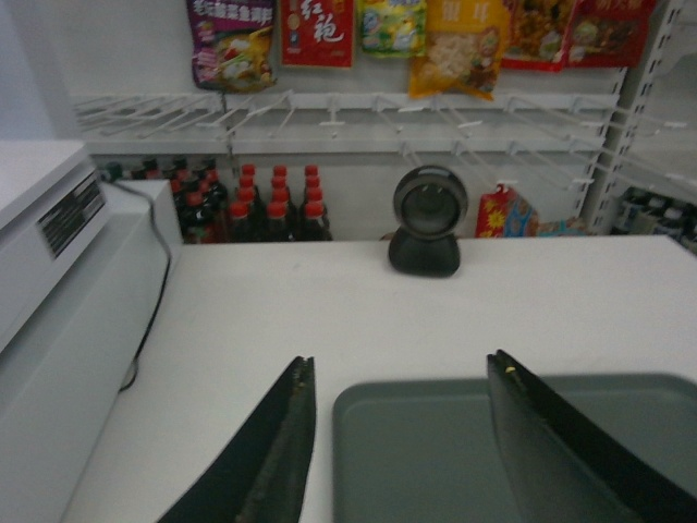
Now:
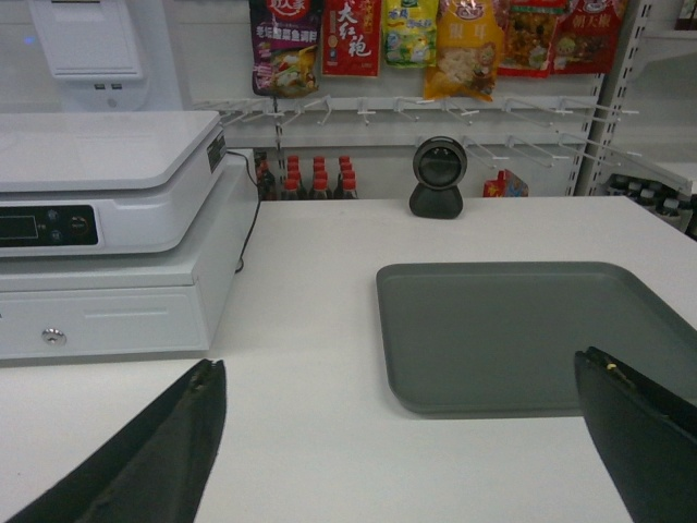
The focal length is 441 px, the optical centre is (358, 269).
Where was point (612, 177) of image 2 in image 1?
[629, 190]
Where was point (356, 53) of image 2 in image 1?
[324, 38]
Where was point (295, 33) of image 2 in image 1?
[244, 10]
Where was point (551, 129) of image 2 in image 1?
[561, 133]
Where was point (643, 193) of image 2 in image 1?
[667, 212]
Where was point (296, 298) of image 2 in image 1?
[206, 447]
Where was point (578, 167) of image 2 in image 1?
[590, 178]
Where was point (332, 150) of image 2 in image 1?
[297, 157]
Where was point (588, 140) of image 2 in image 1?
[603, 147]
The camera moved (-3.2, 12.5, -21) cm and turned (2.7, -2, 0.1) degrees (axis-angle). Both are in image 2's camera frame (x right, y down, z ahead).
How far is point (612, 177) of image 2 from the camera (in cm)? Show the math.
Match in image 1: (629, 190)
Lens distortion: small
With the camera's turn undone = (629, 190) rotated by (-2.7, 2, -0.1) degrees = (648, 209)
Shift in x = 648 - 612 = 36 px
Pixels from centre = 648 - 358 = 290 px
Depth = (focal length * move right - pixels from centre * move ahead) / shift = (441 * (-3.2) - 290 * (-21)) / 36 = (-1411.2 - (-6090)) / 36 = 4678.8 / 36 = 130.0 cm
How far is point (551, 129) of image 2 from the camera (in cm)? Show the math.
Match in image 1: (561, 133)
Lens distortion: small
With the camera's turn undone = (561, 133) rotated by (-2.7, 2, -0.1) degrees = (577, 153)
Shift in x = 577 - 551 = 26 px
Pixels from centre = 577 - 358 = 219 px
Depth = (focal length * move right - pixels from centre * move ahead) / shift = (441 * (-3.2) - 219 * (-21)) / 26 = (-1411.2 - (-4599)) / 26 = 3187.8 / 26 = 122.6 cm
